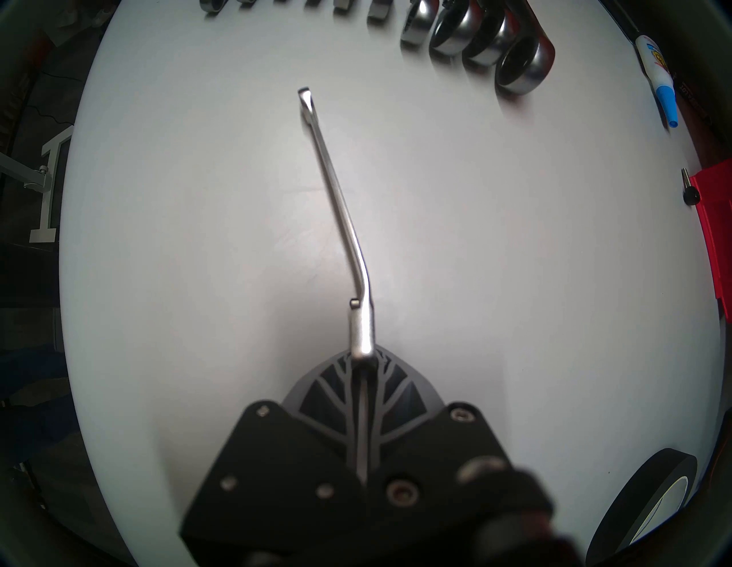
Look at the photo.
Query: Need depth of the spot at pixel [223, 247] from the camera. Answer in a sentence.
Result: That's 11.7 cm.
Query: Estimate how far from the lens the thin wrench seen at [340, 206] is. Tell me briefly.
Result: Around 12.0 cm.
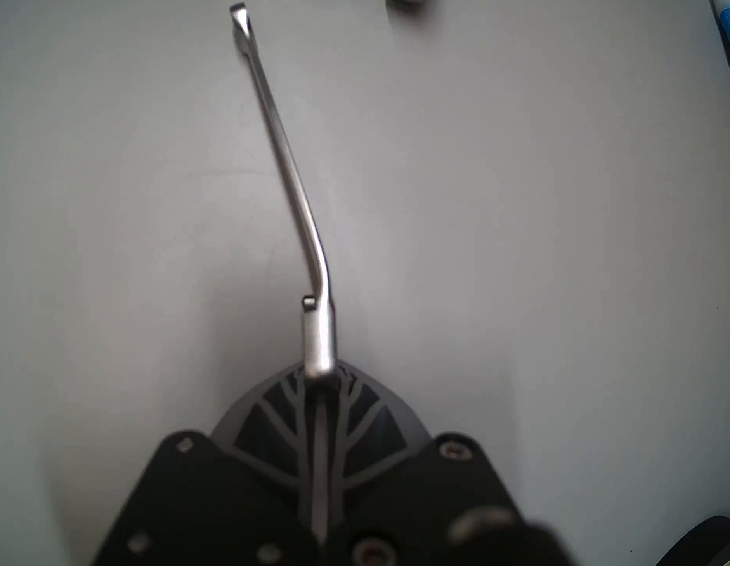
Query: Need depth of the spot at pixel [344, 465] from the camera. Answer in a sentence.
Result: That's 7.2 cm.
Query: Estimate how far from the lens the spot at pixel [92, 225] is. Tell me briefly.
Result: Around 10.5 cm.
